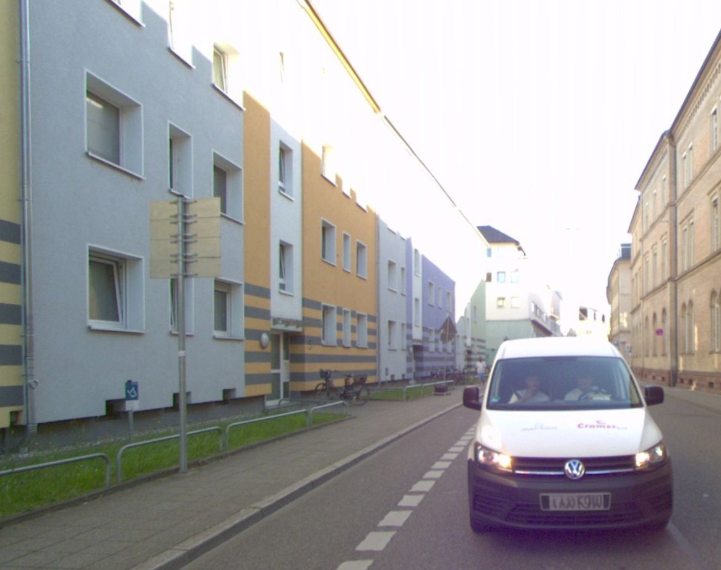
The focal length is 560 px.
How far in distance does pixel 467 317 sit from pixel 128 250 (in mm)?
33469

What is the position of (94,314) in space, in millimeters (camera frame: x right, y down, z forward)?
(-4401, 623, 11787)

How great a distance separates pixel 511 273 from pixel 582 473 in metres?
63.0

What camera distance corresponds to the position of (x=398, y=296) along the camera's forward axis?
90.3 feet

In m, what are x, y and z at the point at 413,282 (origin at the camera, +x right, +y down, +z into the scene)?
(3.02, -0.11, 29.85)

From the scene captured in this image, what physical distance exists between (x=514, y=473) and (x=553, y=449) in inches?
15.8

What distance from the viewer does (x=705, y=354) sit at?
865 inches

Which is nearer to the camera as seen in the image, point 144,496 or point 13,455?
point 144,496

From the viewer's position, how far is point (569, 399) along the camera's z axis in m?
6.13

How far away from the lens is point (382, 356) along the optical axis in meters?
25.1

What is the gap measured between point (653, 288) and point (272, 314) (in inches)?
1053

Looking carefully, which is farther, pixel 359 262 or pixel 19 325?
pixel 359 262

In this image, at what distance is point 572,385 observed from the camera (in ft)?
19.6

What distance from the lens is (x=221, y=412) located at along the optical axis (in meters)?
14.1

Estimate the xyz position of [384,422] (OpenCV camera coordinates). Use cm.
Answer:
(68, 343, 1419)

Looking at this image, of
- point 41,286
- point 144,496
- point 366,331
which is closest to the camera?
point 144,496

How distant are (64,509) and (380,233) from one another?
65.4 ft

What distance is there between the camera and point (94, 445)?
10.7 metres

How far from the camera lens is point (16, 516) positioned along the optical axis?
628 cm

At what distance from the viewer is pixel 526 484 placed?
156 inches

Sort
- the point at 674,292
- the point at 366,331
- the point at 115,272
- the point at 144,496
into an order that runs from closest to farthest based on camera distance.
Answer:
the point at 144,496
the point at 115,272
the point at 366,331
the point at 674,292

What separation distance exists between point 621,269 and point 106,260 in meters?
59.5

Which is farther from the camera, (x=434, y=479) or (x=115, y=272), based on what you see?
(x=115, y=272)
